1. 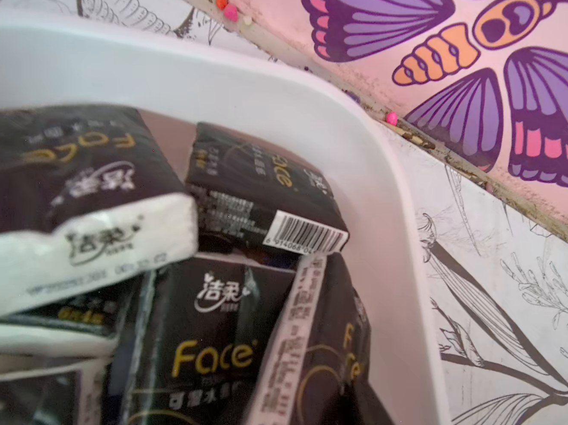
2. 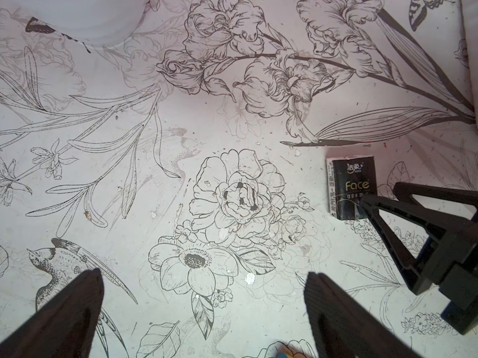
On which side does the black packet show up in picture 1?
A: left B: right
A: left
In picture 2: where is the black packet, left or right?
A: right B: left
A: right
